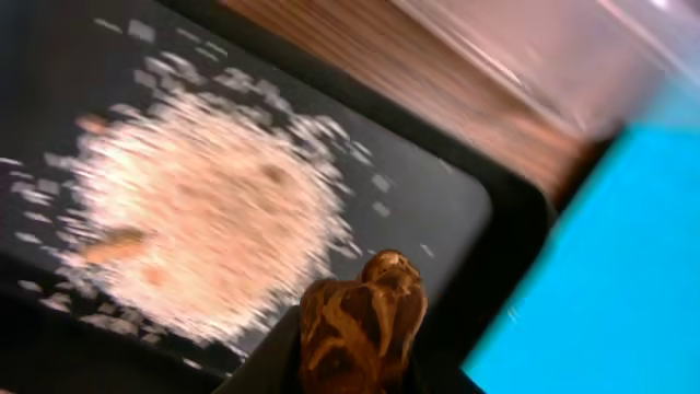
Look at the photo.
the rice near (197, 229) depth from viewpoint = 17.6 centimetres.
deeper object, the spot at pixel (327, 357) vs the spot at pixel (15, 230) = The spot at pixel (15, 230).
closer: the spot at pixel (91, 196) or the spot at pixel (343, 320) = The spot at pixel (343, 320).
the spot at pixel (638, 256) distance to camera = 19.1 centimetres.
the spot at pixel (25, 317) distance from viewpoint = 18.2 centimetres.
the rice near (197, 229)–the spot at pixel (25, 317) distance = 10.3 centimetres.
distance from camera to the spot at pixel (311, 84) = 16.4 centimetres.
